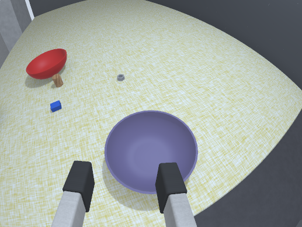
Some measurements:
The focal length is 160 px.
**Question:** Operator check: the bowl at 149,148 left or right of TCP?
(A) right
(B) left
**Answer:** A

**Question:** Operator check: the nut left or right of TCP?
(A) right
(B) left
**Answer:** B

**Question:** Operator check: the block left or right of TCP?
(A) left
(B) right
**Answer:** A

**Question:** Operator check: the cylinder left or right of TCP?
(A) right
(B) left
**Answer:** B

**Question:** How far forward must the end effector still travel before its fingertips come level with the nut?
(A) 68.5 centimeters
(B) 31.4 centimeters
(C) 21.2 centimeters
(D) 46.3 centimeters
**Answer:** B

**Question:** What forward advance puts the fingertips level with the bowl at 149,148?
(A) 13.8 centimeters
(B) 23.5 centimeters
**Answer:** A

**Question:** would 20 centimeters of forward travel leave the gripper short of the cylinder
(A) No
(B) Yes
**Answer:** B

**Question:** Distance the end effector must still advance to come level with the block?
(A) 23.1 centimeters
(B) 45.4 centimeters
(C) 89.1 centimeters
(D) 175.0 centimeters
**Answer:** A

